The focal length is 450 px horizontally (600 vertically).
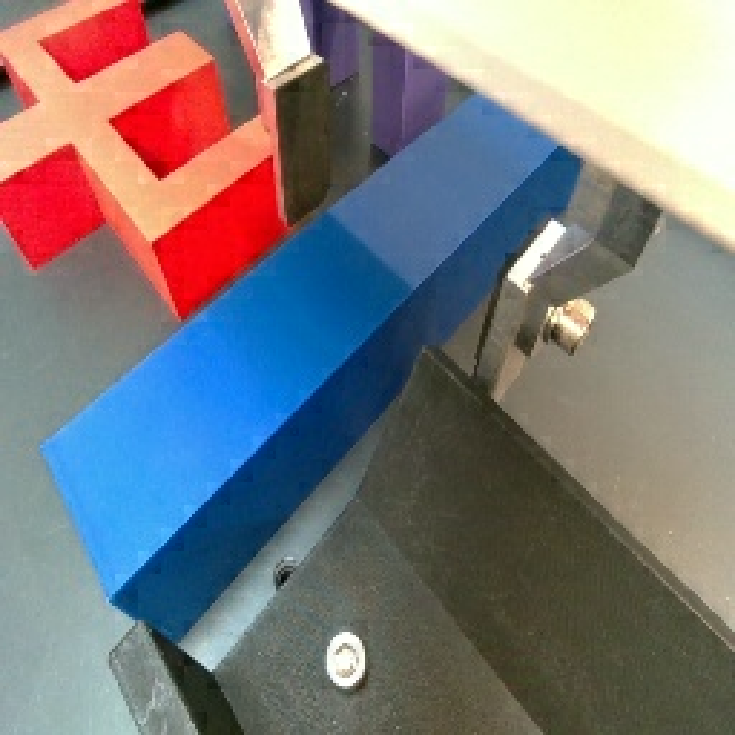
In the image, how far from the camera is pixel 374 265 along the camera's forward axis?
131 millimetres

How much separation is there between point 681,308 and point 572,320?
0.090 meters

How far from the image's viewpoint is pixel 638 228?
8.7 cm

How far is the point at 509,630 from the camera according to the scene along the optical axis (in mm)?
107

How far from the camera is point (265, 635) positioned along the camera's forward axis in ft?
0.375

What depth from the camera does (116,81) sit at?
0.632 ft

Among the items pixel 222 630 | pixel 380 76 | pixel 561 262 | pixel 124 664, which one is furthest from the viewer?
pixel 380 76

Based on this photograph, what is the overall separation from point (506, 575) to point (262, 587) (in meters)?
0.067

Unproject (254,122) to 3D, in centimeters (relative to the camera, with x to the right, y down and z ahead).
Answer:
(-4.1, -7.3, 17.6)

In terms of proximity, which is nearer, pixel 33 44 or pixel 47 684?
pixel 47 684

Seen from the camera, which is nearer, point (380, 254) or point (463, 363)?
point (380, 254)

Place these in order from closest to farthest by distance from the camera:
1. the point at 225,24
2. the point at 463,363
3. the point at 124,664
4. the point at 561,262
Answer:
the point at 124,664
the point at 561,262
the point at 463,363
the point at 225,24

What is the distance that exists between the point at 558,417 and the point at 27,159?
20.6cm

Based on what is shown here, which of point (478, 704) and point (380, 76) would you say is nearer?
point (478, 704)

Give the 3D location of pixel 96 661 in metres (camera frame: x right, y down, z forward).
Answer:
(-0.070, 0.058, 0.119)

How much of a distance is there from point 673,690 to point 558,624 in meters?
0.022

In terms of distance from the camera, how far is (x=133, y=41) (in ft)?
0.791

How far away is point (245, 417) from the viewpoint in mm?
109

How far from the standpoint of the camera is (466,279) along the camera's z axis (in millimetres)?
152

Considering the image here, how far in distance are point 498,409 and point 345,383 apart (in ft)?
0.131

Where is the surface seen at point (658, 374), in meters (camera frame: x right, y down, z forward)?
(0.106, 0.001, 0.157)

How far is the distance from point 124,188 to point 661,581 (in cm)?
18.0

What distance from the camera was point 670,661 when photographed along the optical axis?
0.294ft
